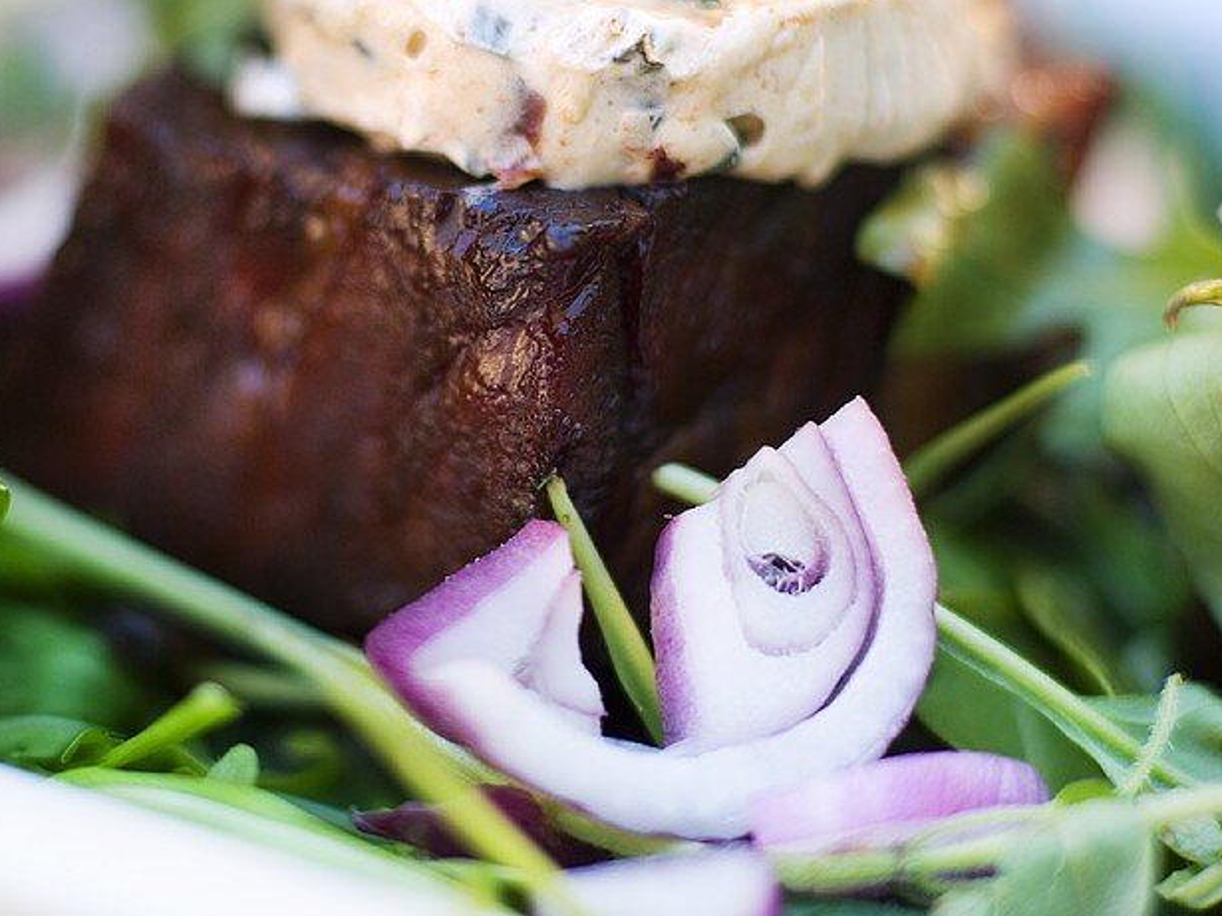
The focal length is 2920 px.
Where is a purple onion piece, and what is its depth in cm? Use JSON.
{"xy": [702, 650], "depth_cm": 16.3}
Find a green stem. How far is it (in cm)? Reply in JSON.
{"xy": [1147, 811], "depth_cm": 15.4}
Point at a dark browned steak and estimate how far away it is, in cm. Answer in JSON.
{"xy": [410, 350], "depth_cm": 17.3}
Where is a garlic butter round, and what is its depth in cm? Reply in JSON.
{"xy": [616, 14], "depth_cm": 16.8}
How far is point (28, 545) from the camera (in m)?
0.183
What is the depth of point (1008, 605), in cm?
18.1
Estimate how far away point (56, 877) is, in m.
0.141
